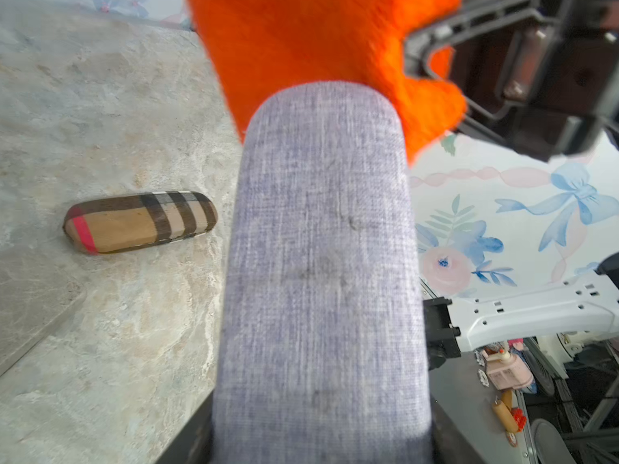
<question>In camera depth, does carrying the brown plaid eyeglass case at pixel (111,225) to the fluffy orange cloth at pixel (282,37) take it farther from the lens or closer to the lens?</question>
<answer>closer</answer>
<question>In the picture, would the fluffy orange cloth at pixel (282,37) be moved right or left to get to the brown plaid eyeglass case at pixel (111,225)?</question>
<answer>left</answer>
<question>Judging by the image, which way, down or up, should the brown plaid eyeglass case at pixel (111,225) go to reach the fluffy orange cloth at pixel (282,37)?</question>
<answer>up</answer>
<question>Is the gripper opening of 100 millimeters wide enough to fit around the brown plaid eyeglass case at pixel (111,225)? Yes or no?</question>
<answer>yes</answer>
